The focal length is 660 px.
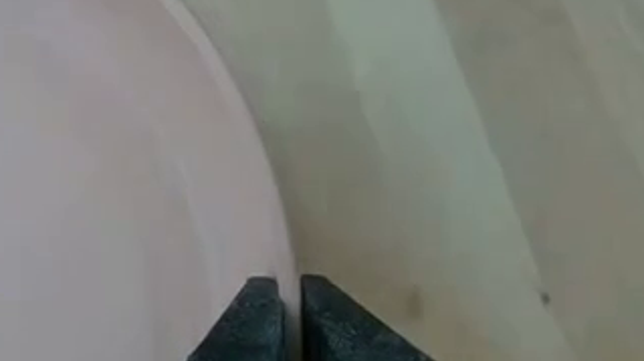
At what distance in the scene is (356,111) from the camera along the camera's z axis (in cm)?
30.9

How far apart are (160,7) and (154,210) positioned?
38 millimetres

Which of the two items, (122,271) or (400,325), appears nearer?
(122,271)

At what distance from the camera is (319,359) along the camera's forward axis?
0.085 m

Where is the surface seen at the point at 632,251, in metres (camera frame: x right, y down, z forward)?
(0.113, 0.026, 0.257)

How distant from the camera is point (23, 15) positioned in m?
0.129

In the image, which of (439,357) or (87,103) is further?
(439,357)

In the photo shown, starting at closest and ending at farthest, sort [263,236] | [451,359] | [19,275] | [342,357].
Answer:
[342,357] < [263,236] < [19,275] < [451,359]

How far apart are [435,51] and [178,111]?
206mm

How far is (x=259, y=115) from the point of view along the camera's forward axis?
0.325 m

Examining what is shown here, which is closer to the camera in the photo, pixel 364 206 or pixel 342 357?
pixel 342 357

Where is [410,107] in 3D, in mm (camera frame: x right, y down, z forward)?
(38, -32, 301)

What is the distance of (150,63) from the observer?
4.74 inches

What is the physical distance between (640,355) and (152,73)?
0.208 meters

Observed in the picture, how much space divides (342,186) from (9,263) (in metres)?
0.187

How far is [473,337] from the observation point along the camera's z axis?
265 millimetres

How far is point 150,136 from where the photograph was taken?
12.2cm

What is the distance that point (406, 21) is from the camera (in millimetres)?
314

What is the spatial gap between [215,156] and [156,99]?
17mm

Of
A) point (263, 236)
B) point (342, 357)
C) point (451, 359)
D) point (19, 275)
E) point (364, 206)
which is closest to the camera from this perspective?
point (342, 357)

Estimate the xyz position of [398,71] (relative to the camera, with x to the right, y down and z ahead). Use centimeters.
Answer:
(3.4, -5.0, 30.8)

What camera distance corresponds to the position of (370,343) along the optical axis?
8.0 cm

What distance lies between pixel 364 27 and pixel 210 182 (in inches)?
8.64
